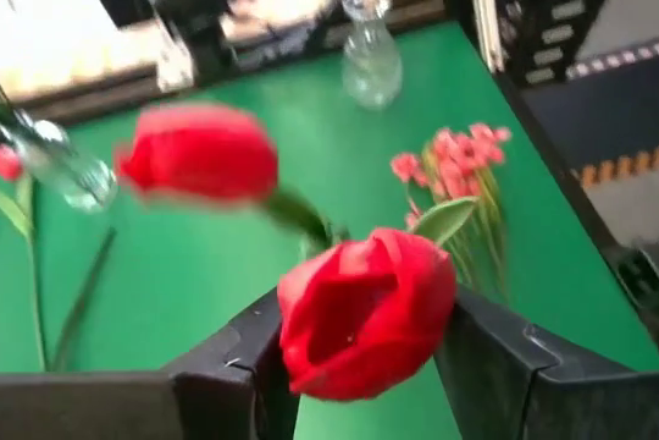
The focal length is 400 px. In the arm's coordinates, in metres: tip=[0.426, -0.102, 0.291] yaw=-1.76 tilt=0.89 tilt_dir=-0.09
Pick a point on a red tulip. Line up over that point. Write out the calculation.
Red tulip: pixel (365, 311)
Where the gripper would land: (380, 407)
Offset right in the picture: about 0.001 m
Offset up in the picture: about -0.017 m (measured in the arm's xy plane; from this camera angle, the point appears above the landing spot)
Picture right, in the arm's axes = (cos(yaw), sin(yaw)) = (cos(-1.76), sin(-1.76)) = (-0.188, -0.982)
Picture up, in the arm's axes = (-sin(yaw), cos(yaw)) = (0.982, -0.188)
Move = offset right * picture right + offset up * picture up = 0.001 * (-0.188, -0.982) + (-0.017) * (0.982, -0.188) = (-0.017, 0.002) m
Target = tip + move = (0.426, -0.102) + (-0.017, 0.002) = (0.409, -0.100) m
Length of the move = sqrt((-0.017)^2 + 0.002^2) = 0.017 m
Lined up to begin with (within 0.02 m)? 0.017 < 0.02, so yes
